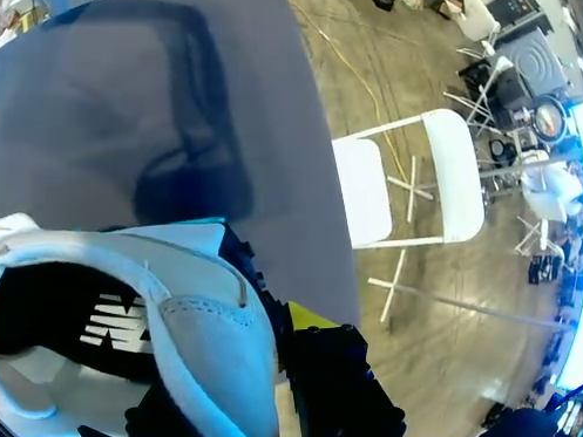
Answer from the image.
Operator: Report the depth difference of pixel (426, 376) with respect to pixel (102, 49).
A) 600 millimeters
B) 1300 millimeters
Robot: B
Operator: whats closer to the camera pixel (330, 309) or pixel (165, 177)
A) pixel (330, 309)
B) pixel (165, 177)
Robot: B
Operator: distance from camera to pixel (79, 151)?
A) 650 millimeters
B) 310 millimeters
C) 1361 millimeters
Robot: B
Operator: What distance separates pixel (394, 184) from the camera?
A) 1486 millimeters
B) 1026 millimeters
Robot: A
